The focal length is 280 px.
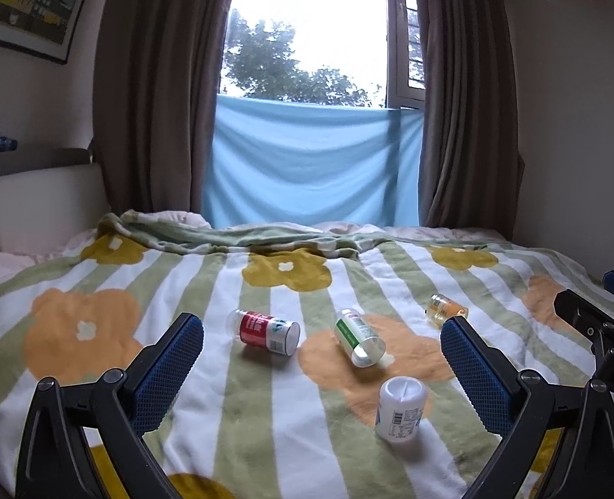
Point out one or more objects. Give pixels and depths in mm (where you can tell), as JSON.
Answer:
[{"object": "white cup", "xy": [401, 409], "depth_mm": 282}, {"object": "red-labelled cup", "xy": [268, 333], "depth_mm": 453}, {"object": "small yellowish cup", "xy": [445, 308], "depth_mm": 518}, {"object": "flower-patterned blanket", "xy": [278, 437], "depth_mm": 298}, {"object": "green-labelled clear cup", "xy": [358, 338]}]

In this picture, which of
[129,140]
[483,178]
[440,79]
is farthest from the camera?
[483,178]

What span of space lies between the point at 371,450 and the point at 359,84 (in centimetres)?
146.5

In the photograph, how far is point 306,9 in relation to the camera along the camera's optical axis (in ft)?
3.53

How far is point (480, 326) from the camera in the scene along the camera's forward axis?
0.52 meters

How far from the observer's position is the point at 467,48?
100.1 centimetres

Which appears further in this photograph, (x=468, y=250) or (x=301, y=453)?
(x=468, y=250)

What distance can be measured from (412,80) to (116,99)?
1.46 metres

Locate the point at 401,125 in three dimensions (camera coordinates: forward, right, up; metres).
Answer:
(1.300, 0.477, 0.636)

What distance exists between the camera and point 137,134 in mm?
976

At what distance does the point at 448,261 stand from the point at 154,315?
79.2 cm

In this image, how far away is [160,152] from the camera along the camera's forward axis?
98.4 cm

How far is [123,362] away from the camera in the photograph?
1.264ft

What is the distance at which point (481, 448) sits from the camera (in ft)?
0.81

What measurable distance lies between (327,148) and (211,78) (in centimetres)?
63.0

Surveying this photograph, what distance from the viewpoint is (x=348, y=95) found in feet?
4.13

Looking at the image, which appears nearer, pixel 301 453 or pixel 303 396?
pixel 301 453

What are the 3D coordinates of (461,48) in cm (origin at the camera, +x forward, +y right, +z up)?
(97.9, 74.5, 98.1)
